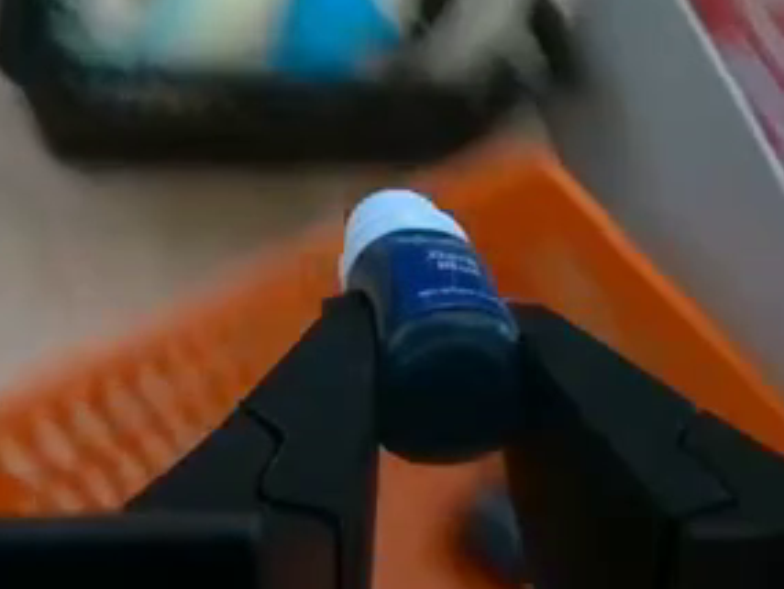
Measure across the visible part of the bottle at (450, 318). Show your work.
Real span ≈ 1.4 cm
Endpoints: (377, 337), (505, 304)
Span in pixels = √((505 − 377)² + (337 − 304)²) = 132 px
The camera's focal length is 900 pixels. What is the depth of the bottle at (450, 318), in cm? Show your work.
Distance from the camera = focal length × real span / span in pixels = 900 × 1.4 / 132 = 9.5 cm
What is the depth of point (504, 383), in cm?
8.8
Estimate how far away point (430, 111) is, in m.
0.236
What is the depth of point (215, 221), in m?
0.245
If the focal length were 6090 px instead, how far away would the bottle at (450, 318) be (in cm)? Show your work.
Distance from the camera = focal length × real span / span in pixels = 6090 × 1.4 / 132 = 64.6 cm
